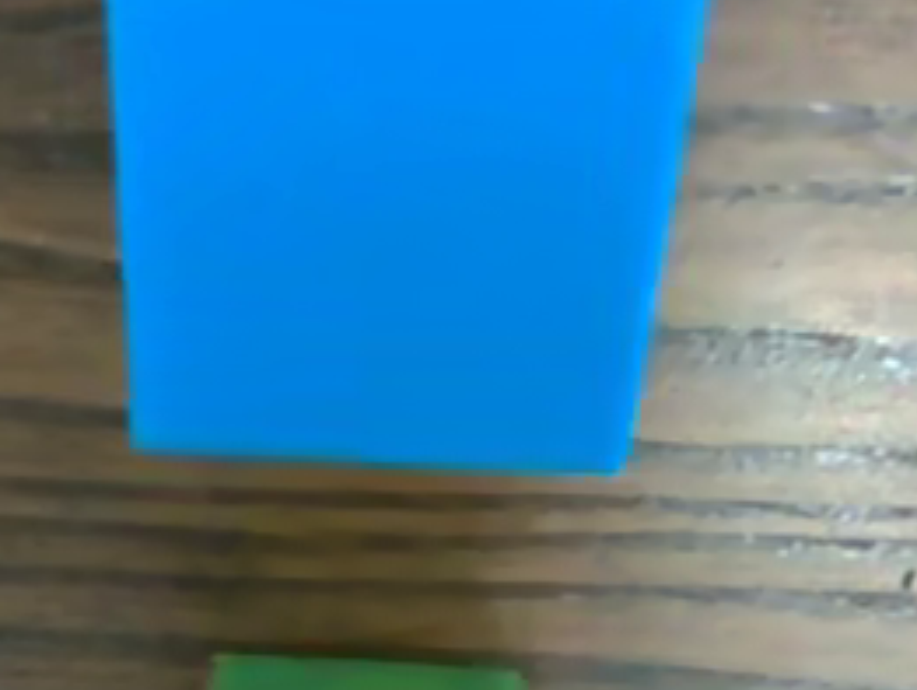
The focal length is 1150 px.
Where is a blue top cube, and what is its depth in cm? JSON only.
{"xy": [404, 61], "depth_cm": 5.2}
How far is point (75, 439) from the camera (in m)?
0.091
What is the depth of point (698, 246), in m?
0.082
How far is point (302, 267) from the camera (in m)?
0.057
